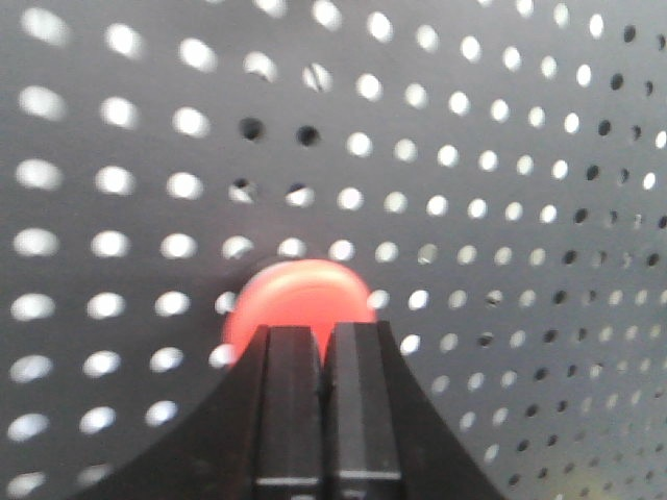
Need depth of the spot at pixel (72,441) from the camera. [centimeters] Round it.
The depth is 14 centimeters.

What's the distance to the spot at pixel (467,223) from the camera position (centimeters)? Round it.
It's 17 centimeters away.

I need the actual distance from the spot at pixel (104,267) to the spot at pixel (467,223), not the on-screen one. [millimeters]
It comes to 111 millimeters.

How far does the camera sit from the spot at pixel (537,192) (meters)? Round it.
It's about 0.18 meters away.

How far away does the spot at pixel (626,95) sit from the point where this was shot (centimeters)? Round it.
Close to 18 centimeters.

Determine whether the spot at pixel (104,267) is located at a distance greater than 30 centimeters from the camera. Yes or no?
no

